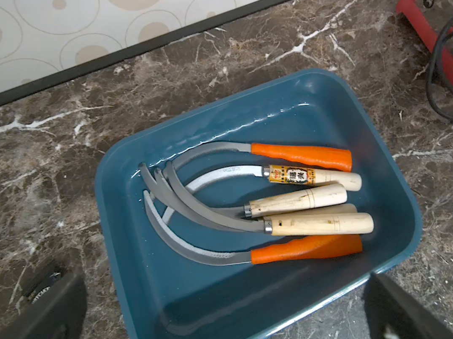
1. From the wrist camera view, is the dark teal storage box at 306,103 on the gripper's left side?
Nope
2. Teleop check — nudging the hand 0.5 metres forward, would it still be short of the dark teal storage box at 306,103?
Nope
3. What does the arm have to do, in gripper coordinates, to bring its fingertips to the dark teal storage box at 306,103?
Right by 0.124 metres; down by 0.080 metres; forward by 0.346 metres
